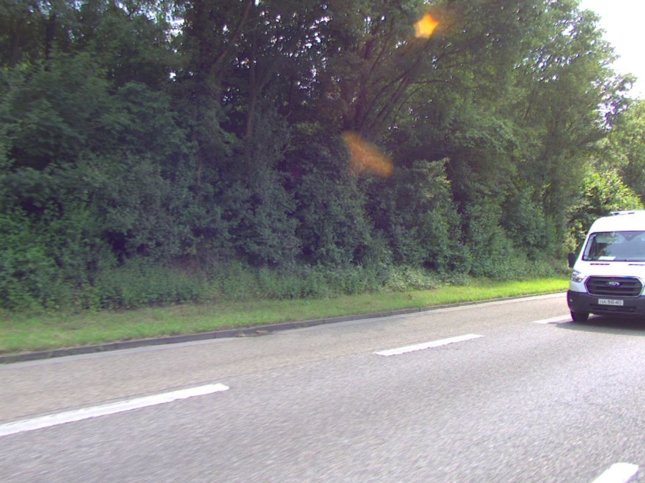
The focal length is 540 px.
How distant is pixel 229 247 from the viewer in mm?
16101

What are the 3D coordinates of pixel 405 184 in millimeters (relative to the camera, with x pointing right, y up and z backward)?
(3155, 2146, -22052)

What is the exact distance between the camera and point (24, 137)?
11.6 m

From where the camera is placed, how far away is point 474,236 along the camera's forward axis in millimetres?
25398

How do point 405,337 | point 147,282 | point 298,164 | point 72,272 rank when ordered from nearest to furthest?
point 405,337, point 72,272, point 147,282, point 298,164

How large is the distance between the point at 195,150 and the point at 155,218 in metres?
2.73

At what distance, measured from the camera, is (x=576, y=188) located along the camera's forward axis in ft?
119

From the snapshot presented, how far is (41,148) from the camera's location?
37.2ft

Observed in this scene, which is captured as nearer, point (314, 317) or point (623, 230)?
point (314, 317)

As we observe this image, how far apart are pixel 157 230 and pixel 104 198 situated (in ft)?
5.19

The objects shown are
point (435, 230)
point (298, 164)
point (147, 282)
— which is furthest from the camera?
point (435, 230)

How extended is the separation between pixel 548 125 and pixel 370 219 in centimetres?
1562

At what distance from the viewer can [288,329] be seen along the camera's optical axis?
10.5 metres

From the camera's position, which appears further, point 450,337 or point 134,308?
point 134,308

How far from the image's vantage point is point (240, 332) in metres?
10.1

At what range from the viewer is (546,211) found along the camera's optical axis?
32804mm

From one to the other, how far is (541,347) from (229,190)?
394 inches

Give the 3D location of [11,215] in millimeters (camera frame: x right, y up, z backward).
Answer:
(-6400, 526, -10401)

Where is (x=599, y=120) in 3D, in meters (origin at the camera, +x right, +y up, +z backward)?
(16.74, 7.14, -36.29)

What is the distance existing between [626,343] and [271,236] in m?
9.06

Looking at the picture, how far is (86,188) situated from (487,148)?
21292 mm

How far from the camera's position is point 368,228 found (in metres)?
20.1

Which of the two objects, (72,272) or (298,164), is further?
(298,164)
